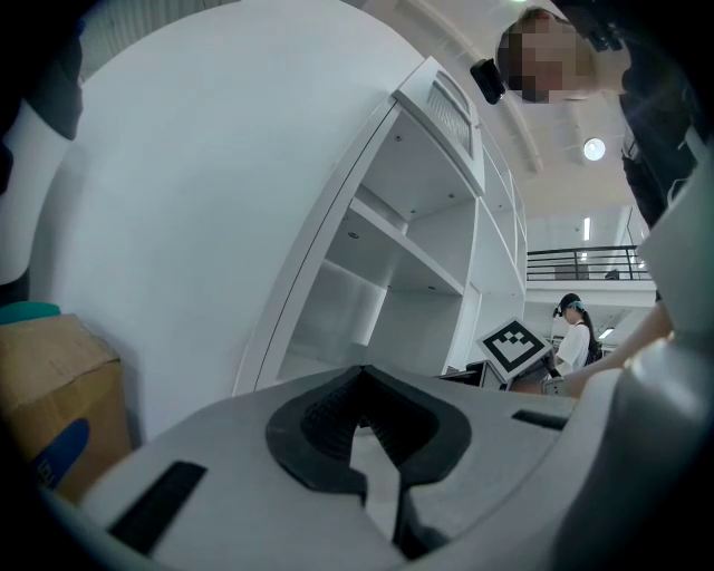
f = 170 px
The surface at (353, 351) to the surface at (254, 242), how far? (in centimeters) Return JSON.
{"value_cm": 36}
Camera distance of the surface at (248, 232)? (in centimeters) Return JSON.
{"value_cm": 31}
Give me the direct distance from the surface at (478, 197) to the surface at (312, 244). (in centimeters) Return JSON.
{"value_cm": 43}
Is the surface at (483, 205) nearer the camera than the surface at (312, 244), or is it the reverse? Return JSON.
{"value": "surface at (312, 244)"}
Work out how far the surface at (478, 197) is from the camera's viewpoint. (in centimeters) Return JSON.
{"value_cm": 34}
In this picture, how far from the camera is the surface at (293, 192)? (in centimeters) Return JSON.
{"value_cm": 36}
